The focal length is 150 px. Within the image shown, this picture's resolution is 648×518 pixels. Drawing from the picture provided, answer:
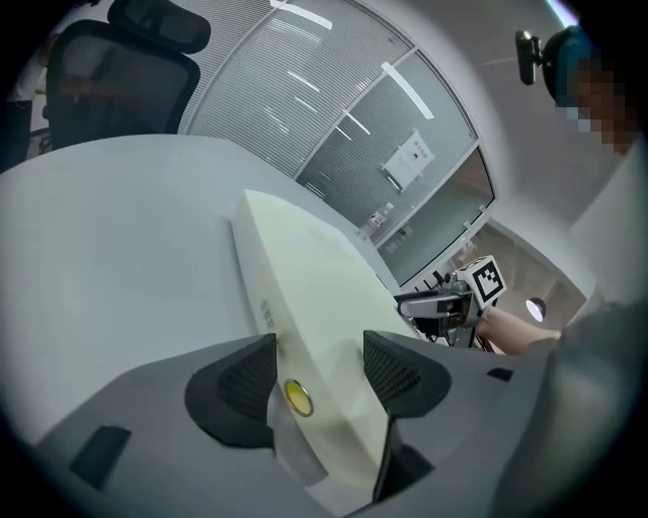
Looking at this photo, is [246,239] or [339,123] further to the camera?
[339,123]

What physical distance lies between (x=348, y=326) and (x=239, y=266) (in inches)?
5.64

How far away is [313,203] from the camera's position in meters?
0.650

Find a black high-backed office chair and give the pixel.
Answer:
(123, 72)

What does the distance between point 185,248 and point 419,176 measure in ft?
5.628

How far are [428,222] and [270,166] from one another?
2.256 m

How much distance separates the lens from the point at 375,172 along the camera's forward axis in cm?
120.2

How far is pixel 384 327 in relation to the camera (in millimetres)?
141

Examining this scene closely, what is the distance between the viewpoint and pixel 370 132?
39.70 inches

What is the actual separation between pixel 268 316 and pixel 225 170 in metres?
0.412

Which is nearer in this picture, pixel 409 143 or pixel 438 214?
pixel 409 143

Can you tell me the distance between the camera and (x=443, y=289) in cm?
26.2

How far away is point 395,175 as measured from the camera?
1214mm

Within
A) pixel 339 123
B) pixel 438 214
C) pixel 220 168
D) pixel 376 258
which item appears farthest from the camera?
pixel 438 214

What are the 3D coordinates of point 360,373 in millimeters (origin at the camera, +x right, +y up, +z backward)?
(28, -84, -95)

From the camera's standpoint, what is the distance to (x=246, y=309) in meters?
0.145

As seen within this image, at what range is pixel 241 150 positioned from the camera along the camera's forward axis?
57.8 centimetres

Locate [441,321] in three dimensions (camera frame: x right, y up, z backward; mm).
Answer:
(235, -122, -242)

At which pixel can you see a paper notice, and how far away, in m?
(411, 159), 1.125 m
